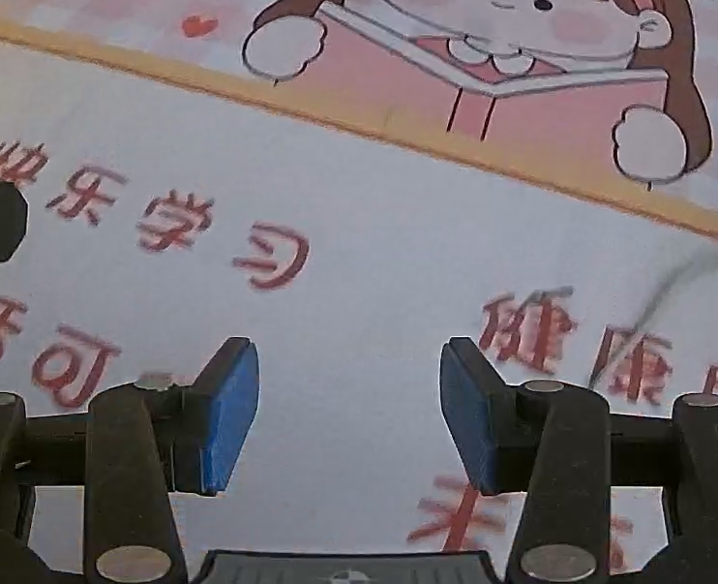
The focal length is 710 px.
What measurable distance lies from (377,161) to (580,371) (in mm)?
108

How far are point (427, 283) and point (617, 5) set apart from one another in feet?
0.667

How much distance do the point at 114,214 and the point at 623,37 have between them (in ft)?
0.809

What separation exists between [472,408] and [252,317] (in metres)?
0.134

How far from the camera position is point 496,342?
0.227 metres

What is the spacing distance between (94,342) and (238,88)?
0.416 feet

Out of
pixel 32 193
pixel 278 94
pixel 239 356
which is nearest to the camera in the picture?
pixel 239 356

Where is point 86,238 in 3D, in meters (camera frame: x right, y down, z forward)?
(-0.096, -0.017, 0.244)

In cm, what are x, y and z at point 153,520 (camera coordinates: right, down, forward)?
(-2.0, 2.3, 6.7)

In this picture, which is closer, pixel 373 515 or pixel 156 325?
pixel 373 515

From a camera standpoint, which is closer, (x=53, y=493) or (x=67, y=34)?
(x=53, y=493)

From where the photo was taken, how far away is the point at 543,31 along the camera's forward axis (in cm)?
31.7

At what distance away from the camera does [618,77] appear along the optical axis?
11.82 inches

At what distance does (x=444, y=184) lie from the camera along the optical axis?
26.3 centimetres

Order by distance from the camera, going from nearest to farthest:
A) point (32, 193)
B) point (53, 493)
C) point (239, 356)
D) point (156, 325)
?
point (239, 356) → point (53, 493) → point (156, 325) → point (32, 193)

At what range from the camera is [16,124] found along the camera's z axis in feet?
0.904

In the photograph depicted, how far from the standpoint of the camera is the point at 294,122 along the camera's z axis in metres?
0.279

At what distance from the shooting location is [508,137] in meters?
0.277

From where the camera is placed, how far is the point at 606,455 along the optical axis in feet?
0.258

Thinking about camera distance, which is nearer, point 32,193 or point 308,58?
point 32,193

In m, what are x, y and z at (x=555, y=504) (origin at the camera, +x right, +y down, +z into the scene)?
(0.020, 0.022, 0.070)

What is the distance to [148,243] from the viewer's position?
24.4cm
